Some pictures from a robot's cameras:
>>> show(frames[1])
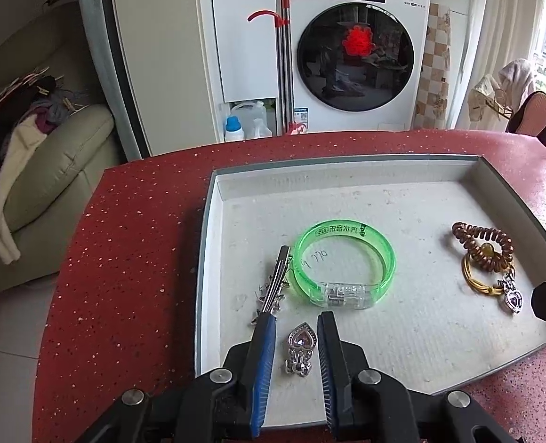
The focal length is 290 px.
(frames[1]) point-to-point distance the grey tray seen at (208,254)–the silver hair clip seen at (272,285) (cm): 5.2
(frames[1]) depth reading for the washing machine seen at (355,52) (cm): 99.6
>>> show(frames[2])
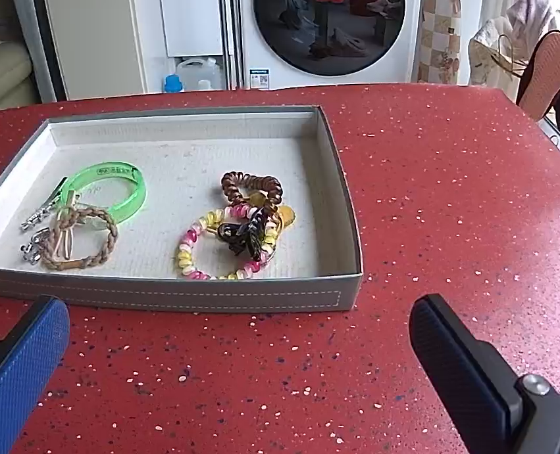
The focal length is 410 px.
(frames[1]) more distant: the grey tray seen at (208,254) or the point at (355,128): point at (355,128)
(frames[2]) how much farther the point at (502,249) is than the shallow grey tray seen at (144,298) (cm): 5.5
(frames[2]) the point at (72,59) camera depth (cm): 97.0
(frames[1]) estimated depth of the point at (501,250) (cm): 20.0
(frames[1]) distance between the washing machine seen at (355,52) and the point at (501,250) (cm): 107.3
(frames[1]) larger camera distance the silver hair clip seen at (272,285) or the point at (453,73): point at (453,73)
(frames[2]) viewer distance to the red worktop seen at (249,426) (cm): 19.8
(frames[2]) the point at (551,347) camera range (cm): 22.3
